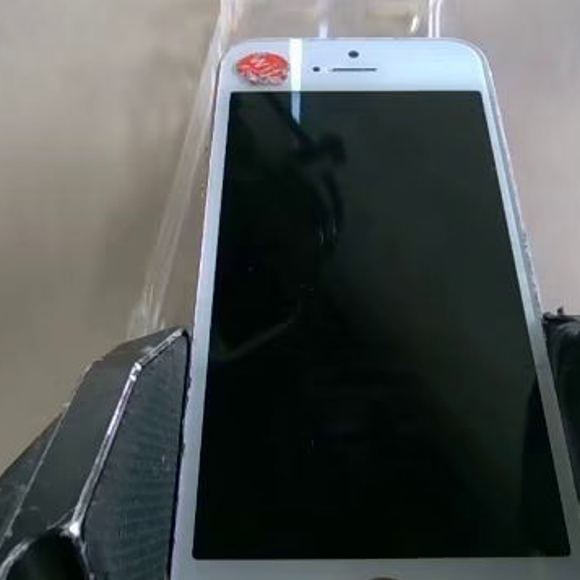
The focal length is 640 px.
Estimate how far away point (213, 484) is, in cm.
8.8
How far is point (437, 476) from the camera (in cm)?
8.9
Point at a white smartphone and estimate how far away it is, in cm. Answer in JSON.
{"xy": [380, 533], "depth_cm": 8.5}
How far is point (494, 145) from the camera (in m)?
0.124
